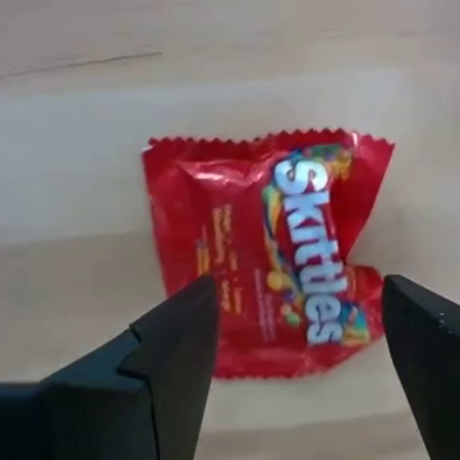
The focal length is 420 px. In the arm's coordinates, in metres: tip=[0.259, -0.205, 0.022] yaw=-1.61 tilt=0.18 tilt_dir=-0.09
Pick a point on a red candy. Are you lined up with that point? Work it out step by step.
Red candy: pixel (262, 202)
Going straight down, the gripper lands at: (308, 280)
Gap right in the image ≈ -0.014 m
Gap up in the image ≈ 0.022 m
Image right, in the arm's axes = (cos(yaw), sin(yaw)) = (cos(-1.61), sin(-1.61)) = (-0.039, -0.999)
Image up, in the arm's axes = (-sin(yaw), cos(yaw)) = (0.999, -0.039)
Move = gap right × image right + gap up × image up = -0.014 × (-0.039, -0.999) + 0.022 × (0.999, -0.039) = (0.023, 0.013) m
Target = tip + move = (0.259, -0.205) + (0.023, 0.013) = (0.282, -0.192) m
Length of the move = √(0.023² + 0.013²) = 0.026 m
Lined up (within 0.02 m)? 0.026 ≥ 0.02, so no
